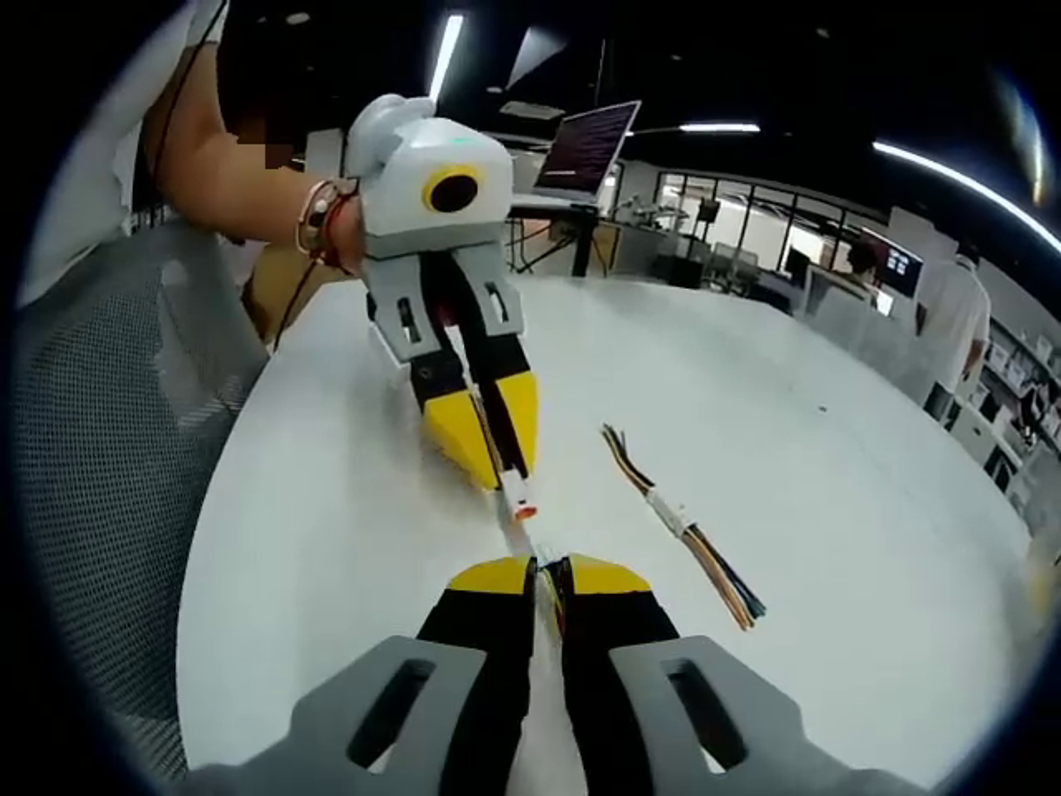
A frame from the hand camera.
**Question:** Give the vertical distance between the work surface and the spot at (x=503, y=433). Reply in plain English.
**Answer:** Its height is 4.1 cm.

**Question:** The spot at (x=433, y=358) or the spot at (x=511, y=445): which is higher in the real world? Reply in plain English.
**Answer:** It's the spot at (x=433, y=358).

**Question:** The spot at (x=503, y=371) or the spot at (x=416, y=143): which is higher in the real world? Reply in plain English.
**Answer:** The spot at (x=416, y=143) is higher.

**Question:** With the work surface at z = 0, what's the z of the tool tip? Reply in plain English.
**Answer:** The tips are 3.3 cm up.

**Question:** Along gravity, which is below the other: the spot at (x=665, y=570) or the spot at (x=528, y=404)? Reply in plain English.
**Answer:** It's the spot at (x=665, y=570).

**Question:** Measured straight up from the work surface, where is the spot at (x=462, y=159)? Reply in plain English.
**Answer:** Its height is 16.0 cm.

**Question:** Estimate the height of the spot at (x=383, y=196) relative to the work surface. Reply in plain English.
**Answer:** It's 14.5 cm up.

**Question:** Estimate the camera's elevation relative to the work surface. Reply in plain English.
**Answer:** It's 14.7 cm up.

